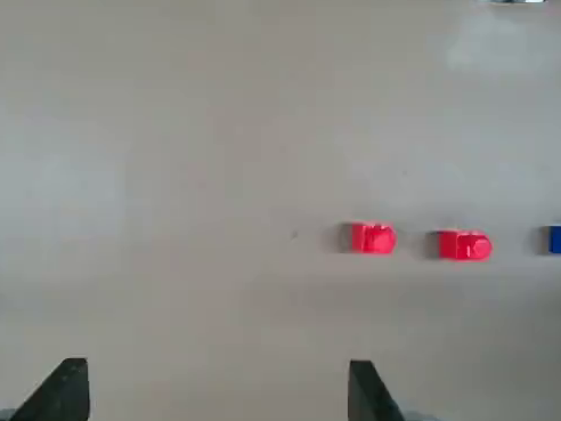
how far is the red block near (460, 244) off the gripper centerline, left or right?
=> right by 24.3 centimeters
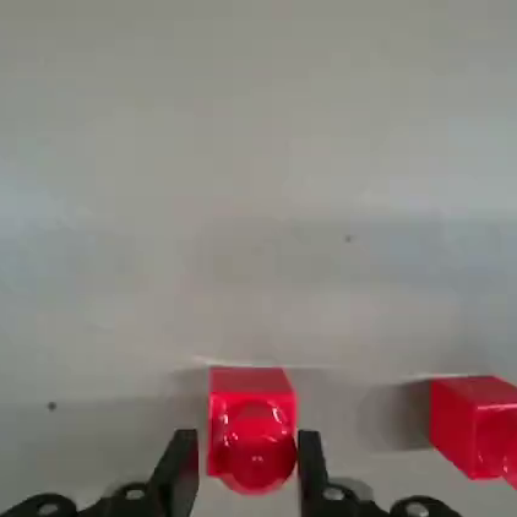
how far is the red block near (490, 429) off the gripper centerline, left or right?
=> right by 9.0 centimeters
